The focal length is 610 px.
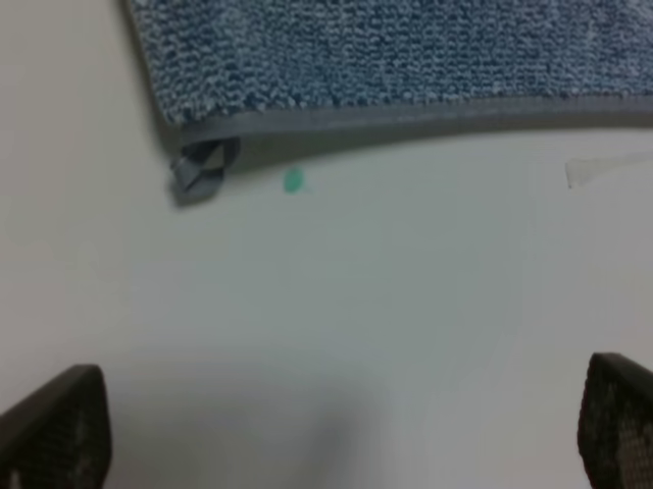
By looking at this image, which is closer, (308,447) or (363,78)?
(363,78)

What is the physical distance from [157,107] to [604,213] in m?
0.178

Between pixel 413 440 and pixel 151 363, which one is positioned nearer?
pixel 151 363

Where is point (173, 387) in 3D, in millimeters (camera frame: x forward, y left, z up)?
(220, 54, -49)

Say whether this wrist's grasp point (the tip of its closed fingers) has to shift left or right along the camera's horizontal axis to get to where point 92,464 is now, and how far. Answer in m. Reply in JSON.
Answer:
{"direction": "left", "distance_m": 0.046}

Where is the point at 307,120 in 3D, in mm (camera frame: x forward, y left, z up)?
(177, 5, 37)

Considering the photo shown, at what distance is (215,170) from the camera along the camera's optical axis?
19.2 centimetres

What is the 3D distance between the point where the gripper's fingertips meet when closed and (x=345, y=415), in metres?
0.130

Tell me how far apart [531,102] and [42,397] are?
6.85 inches

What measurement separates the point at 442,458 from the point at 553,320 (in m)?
0.076

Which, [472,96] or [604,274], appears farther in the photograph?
[604,274]

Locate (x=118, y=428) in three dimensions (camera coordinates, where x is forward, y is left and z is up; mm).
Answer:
(219, 73, -63)

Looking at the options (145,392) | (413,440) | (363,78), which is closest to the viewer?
(363,78)

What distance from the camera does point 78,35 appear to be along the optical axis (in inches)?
7.08

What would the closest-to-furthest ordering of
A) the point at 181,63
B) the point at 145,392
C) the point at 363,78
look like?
1. the point at 181,63
2. the point at 363,78
3. the point at 145,392

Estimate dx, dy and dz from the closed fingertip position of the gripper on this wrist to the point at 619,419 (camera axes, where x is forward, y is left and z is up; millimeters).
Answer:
(-13, -46, 1)

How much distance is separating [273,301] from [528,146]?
0.363 feet

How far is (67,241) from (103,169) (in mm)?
26

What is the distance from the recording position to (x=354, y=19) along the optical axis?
0.183 meters

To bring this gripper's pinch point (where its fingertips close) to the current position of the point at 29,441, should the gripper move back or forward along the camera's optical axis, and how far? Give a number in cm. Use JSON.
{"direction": "back", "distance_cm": 3.1}

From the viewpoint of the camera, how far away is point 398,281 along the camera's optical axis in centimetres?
23.3

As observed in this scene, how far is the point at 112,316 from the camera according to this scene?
0.679ft

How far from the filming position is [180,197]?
201 millimetres

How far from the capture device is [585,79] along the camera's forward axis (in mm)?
210

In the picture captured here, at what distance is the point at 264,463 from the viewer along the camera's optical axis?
0.241 meters

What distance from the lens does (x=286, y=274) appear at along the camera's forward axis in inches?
8.63

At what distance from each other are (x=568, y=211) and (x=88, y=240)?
0.588ft
